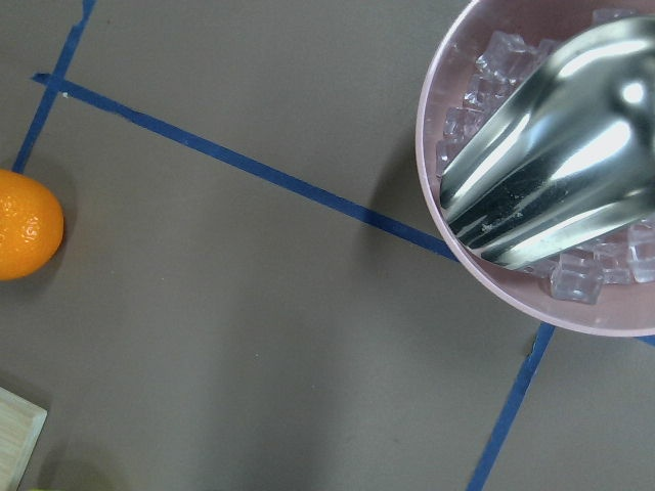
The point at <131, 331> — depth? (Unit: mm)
356 mm.

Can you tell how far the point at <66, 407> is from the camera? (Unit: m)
0.359 m.

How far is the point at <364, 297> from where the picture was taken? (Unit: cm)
34.2 cm.

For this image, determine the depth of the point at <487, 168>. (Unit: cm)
26.6 cm.

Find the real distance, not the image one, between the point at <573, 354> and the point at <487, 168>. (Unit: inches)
6.3 in.

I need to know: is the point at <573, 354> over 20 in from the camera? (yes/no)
No.

